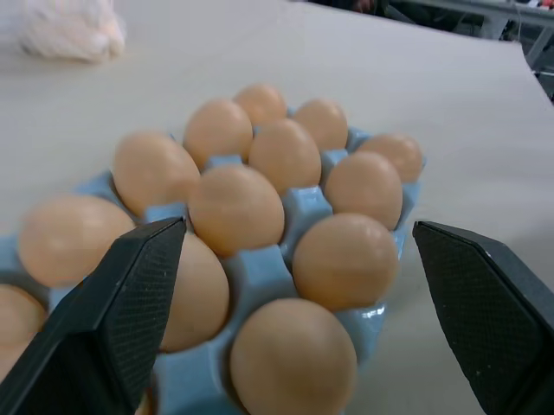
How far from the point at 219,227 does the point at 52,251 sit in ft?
0.198

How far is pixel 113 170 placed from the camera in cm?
16.5

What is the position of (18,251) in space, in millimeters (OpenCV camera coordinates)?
(-93, 16, 125)

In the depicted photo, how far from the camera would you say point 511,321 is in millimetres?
62

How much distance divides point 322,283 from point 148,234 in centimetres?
7.5

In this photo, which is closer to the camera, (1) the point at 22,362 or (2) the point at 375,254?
(1) the point at 22,362

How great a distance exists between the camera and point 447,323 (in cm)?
8.2

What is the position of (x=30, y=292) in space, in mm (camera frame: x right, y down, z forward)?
(-91, 31, 127)

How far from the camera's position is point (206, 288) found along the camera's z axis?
0.119m

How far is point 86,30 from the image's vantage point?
13.24 inches

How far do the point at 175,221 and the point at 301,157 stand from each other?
0.100m

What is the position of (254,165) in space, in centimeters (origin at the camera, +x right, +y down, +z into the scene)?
(-1.0, -2.3, 18.3)

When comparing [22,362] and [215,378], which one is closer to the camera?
[22,362]

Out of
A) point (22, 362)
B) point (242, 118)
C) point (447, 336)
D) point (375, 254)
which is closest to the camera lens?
point (22, 362)

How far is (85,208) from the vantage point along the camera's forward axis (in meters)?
0.133

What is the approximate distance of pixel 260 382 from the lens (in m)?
0.101

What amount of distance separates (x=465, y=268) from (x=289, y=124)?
0.135 metres

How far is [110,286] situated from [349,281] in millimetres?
91

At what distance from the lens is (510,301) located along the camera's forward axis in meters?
0.062

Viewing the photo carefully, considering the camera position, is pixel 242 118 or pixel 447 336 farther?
pixel 242 118

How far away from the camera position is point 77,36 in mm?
334

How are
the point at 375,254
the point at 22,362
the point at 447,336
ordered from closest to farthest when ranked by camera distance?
the point at 22,362 < the point at 447,336 < the point at 375,254

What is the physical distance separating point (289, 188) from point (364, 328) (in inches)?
3.13
